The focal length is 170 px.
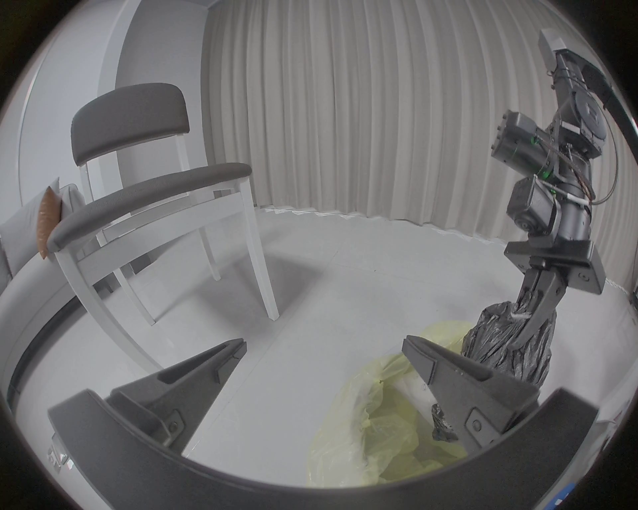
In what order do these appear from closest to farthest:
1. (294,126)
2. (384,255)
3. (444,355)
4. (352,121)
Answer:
1. (444,355)
2. (384,255)
3. (352,121)
4. (294,126)

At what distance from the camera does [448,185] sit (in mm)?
908

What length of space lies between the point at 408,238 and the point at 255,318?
93.1 cm

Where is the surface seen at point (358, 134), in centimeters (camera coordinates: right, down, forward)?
(28.1, -86.4, 104.7)

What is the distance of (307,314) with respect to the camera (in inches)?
20.99

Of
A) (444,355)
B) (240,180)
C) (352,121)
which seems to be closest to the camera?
(444,355)

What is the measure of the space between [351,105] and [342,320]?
132.1 cm

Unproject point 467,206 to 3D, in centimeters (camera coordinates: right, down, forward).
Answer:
(100.6, -33.1, 90.3)

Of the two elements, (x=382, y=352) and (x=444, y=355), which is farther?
(x=382, y=352)

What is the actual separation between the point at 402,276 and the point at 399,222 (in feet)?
2.208

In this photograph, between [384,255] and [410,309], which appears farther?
[384,255]

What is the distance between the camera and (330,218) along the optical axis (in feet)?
4.268

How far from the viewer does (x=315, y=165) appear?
1.242 m

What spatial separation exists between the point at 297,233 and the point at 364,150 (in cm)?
74.9

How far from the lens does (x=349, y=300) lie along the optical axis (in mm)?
577

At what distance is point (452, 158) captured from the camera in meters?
0.816

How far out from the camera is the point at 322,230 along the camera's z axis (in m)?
1.104

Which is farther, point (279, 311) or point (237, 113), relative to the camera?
point (237, 113)

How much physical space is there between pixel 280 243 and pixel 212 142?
5.340ft

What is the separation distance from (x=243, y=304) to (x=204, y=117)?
2175 mm

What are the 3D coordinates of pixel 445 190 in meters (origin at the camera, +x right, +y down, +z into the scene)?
(0.849, -0.439, 0.942)

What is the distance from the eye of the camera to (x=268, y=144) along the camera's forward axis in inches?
51.05

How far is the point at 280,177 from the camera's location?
1431 mm
